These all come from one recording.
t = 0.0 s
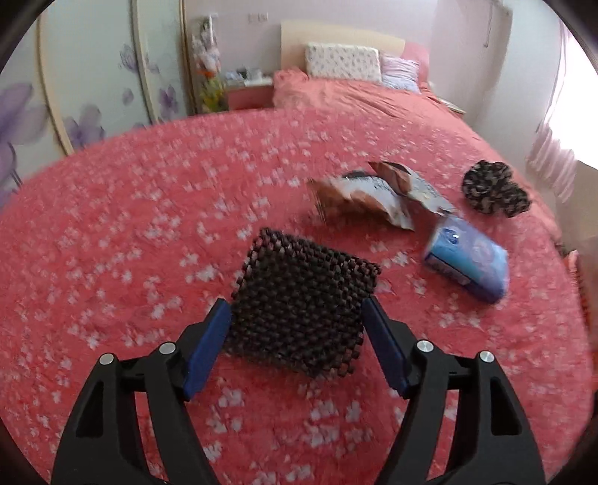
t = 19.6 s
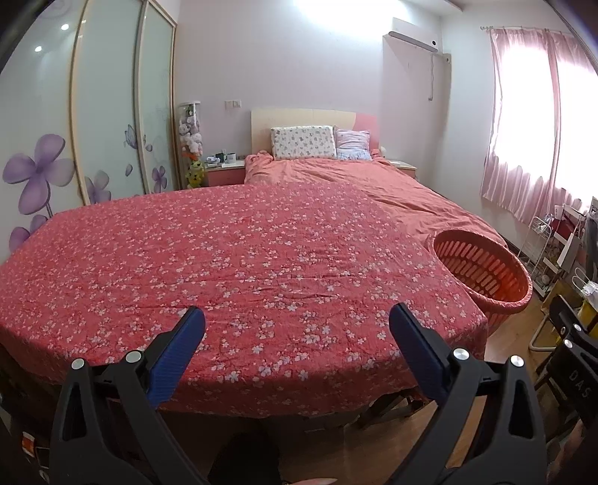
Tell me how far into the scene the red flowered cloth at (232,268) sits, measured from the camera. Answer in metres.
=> 0.310
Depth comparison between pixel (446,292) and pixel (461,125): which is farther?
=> pixel (461,125)
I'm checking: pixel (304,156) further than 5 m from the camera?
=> nope
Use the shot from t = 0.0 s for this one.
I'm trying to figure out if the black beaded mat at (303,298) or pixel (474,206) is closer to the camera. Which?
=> black beaded mat at (303,298)
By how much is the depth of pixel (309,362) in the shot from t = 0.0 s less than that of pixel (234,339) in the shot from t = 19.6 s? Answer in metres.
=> 0.110
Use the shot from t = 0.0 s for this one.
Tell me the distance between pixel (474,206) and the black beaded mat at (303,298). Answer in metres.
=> 0.213
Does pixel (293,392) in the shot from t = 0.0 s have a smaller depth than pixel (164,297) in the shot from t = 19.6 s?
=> yep
